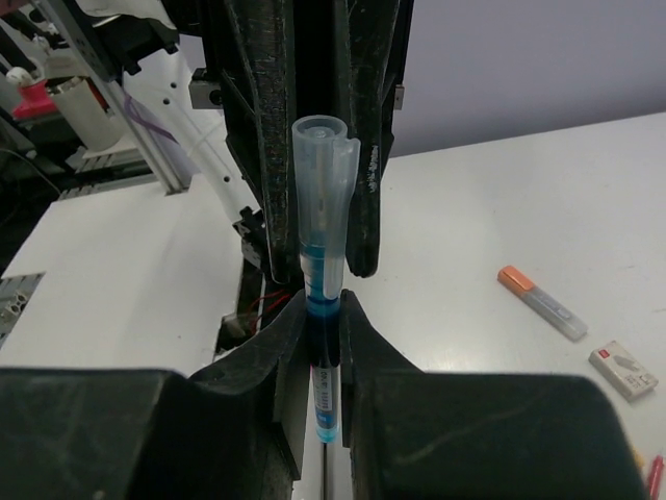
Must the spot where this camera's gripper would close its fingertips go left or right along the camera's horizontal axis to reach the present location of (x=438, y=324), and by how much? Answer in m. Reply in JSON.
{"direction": "right", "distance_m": 0.124}

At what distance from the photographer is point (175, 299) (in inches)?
24.20

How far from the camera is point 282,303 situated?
0.560m

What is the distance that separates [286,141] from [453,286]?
476 millimetres

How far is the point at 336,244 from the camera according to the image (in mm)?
96

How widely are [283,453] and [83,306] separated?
690 millimetres

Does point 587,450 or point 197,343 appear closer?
point 587,450

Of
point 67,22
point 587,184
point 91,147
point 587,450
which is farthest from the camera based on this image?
point 91,147

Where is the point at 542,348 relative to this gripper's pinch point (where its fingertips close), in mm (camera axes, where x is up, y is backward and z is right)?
(-95, -306, 231)

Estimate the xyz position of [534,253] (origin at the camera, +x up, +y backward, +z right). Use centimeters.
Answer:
(-0.9, -54.3, 25.7)

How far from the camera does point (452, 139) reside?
76.9 cm

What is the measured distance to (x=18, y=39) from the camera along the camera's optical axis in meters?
1.109

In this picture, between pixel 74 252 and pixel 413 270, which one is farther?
pixel 74 252

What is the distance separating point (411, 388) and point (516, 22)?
73.9cm

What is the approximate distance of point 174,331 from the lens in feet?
1.886

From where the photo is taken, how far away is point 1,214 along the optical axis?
2.399 m

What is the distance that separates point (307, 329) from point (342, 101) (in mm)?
66

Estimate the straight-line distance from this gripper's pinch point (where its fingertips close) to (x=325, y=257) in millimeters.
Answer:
54

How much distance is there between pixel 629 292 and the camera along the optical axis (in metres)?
0.480

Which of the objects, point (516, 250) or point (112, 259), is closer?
point (516, 250)

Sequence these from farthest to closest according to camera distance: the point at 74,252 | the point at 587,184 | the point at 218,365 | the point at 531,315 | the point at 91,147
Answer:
the point at 91,147 → the point at 74,252 → the point at 587,184 → the point at 531,315 → the point at 218,365

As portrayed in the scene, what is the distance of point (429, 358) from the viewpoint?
0.474 meters

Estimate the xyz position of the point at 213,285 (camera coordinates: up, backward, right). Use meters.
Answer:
(-0.059, -0.617, -0.194)

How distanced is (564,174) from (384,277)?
0.334m

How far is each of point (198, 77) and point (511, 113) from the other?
27.78 inches

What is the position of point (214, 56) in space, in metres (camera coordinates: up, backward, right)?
(0.065, -0.140, -0.044)

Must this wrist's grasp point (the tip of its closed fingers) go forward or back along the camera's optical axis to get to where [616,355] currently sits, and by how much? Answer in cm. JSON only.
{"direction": "forward", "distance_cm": 27.1}
